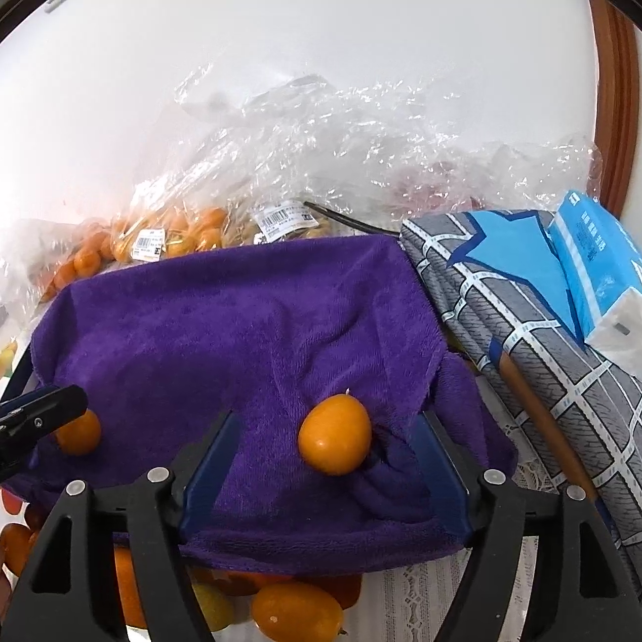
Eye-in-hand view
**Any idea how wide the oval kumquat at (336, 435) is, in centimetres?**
3.2 centimetres

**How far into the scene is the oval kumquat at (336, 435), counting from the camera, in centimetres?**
12.2 centimetres

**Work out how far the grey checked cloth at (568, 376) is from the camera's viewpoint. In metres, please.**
0.110 metres

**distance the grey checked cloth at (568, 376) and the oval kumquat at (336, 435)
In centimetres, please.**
11.4 centimetres

